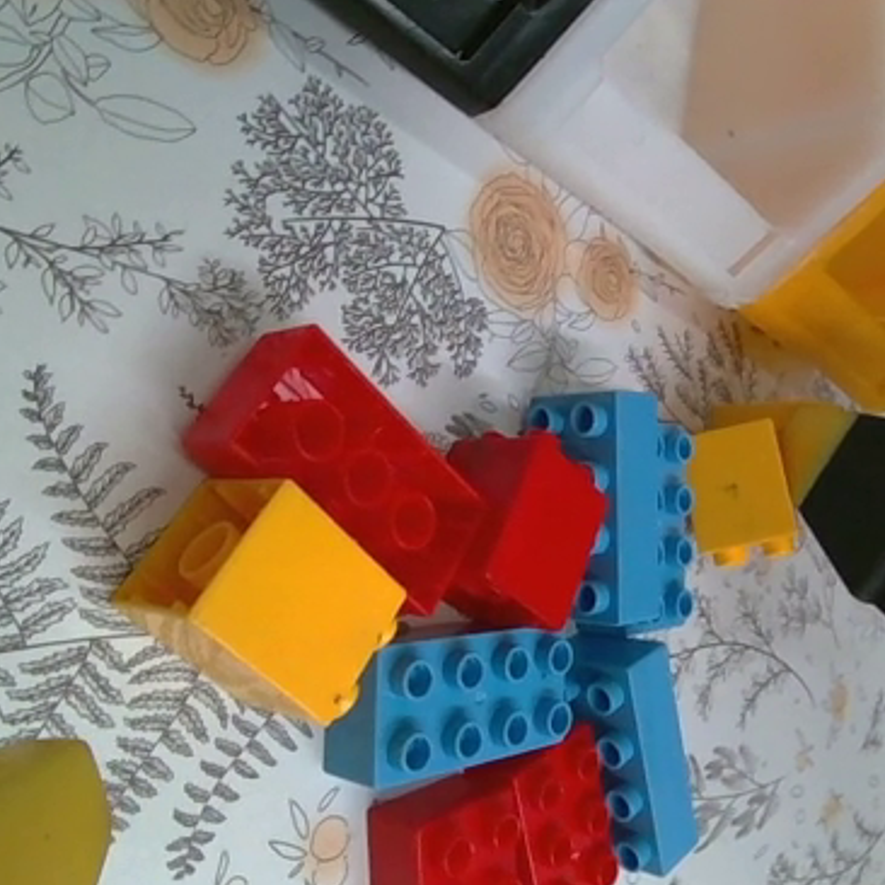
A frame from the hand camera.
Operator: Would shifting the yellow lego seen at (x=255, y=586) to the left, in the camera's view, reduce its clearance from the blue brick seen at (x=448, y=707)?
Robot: No
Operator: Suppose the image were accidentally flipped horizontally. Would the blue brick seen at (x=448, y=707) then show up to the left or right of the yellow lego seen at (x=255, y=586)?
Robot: Left
